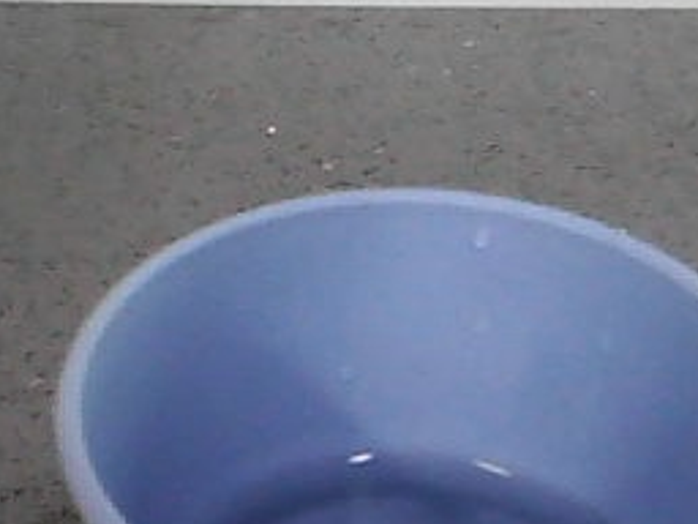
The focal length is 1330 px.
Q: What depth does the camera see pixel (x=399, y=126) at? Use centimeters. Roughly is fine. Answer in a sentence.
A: Pixel (x=399, y=126) is at a depth of 43 centimeters.
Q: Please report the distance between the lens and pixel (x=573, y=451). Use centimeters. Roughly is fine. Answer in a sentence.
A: The camera is separated from pixel (x=573, y=451) by 19 centimeters.
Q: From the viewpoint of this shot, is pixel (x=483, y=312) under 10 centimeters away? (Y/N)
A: N
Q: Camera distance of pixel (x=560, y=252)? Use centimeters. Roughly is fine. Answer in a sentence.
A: Measured from the camera, pixel (x=560, y=252) is 18 centimeters away.
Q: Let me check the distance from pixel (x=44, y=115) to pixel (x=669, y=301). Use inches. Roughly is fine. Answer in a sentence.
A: Pixel (x=44, y=115) and pixel (x=669, y=301) are 12 inches apart.
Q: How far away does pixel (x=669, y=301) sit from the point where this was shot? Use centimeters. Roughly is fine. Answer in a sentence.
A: From where the picture was taken, pixel (x=669, y=301) is about 17 centimeters away.
